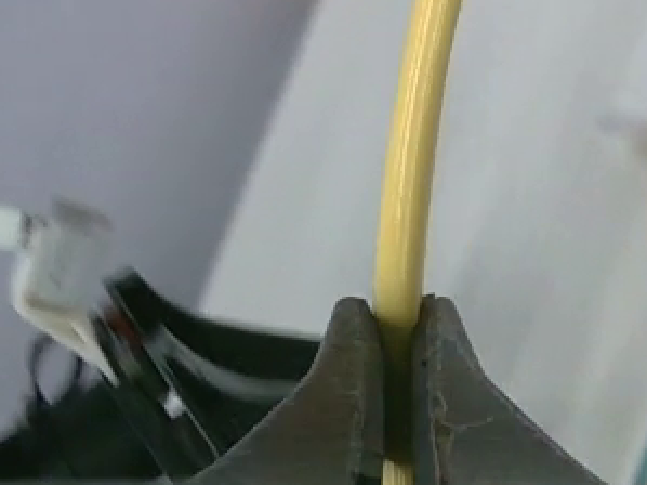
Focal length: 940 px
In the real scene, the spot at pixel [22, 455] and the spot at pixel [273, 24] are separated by 21 in, point to point.
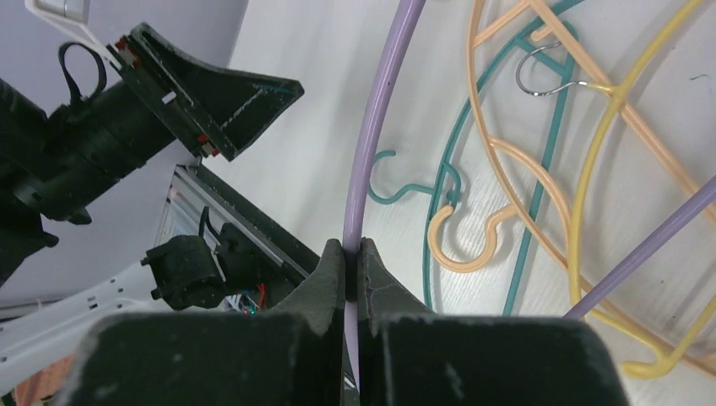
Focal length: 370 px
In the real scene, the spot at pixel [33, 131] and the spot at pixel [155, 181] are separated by 20 in, point to point.
